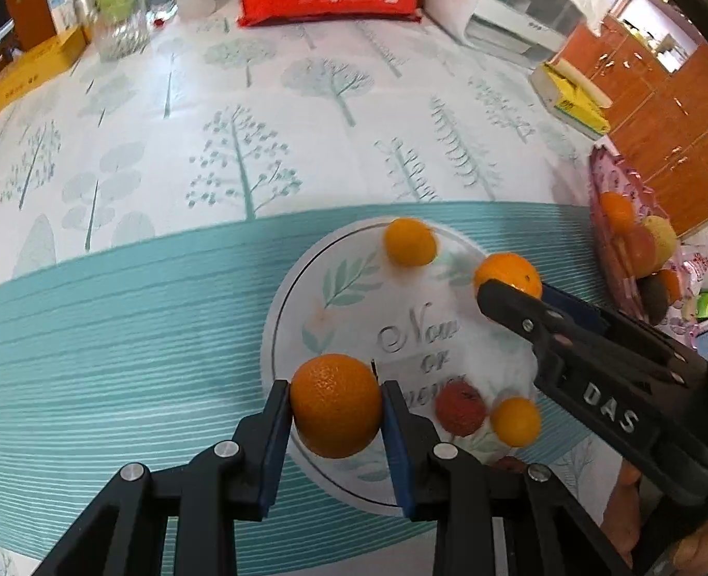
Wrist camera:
> How far is the spot at pixel <230, 365> away from the spot at pixel <239, 108> (m)? Number only.
0.222
> please estimate depth for the spot at pixel <546, 322>
(in m) Number only.
0.108
> What's the 3D distance the spot at pixel <301, 385> to the spot at pixel <403, 94> (m)? Number only.
0.317
